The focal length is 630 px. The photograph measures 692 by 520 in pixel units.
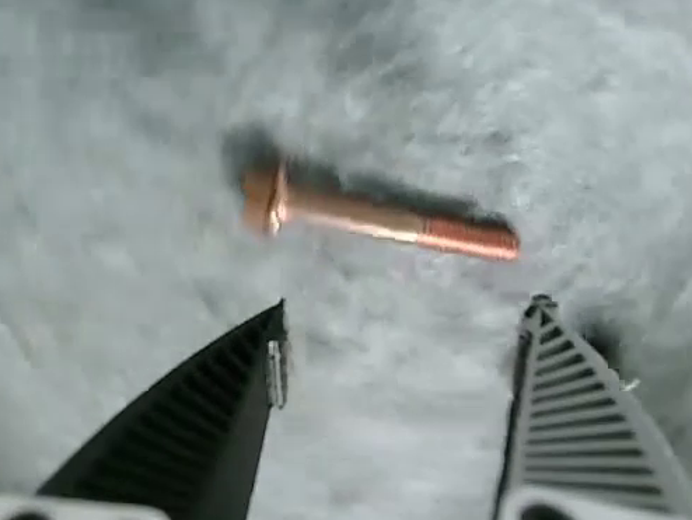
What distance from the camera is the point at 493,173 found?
6.56 inches

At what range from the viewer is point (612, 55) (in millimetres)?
154

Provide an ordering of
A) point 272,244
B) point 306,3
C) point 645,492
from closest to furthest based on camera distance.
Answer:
point 645,492
point 306,3
point 272,244

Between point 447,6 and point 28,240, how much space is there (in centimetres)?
12.6

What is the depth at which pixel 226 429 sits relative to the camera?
0.328 ft

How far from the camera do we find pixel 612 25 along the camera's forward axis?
15.1cm

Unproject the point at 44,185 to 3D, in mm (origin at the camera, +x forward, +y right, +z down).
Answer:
(164, -80, -20)

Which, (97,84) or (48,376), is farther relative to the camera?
(48,376)

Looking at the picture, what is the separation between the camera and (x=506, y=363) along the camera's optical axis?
0.194 meters

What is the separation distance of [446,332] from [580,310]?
0.126 feet

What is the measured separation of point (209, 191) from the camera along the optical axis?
0.166 metres

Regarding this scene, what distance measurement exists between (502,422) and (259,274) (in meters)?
0.091

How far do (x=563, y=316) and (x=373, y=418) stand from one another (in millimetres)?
66

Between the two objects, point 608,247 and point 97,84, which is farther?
point 608,247

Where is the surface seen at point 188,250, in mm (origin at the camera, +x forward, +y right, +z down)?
(174, -44, -3)

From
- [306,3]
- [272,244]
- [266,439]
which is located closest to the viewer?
[306,3]

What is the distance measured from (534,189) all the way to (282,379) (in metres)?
0.086

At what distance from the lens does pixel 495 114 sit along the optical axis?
6.28 inches

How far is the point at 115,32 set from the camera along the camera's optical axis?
0.482 feet

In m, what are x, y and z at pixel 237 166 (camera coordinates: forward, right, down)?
(0.163, -0.028, -0.025)

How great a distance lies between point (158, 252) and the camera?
0.570 feet

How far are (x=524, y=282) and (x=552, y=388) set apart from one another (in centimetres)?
8.4

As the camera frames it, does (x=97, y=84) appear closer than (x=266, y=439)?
Yes
